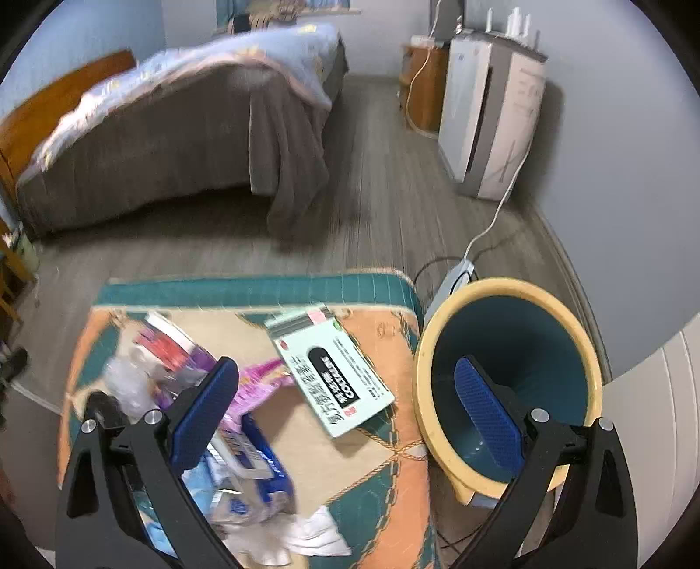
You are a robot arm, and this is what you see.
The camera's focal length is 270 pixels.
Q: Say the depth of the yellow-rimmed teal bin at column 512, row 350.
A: 35.6 centimetres
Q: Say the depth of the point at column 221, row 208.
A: 84.2 centimetres
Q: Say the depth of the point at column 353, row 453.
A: 21.7 centimetres
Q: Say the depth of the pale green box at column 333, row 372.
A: 23.7 centimetres
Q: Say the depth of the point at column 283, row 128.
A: 54.3 centimetres
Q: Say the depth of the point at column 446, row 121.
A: 89.3 centimetres
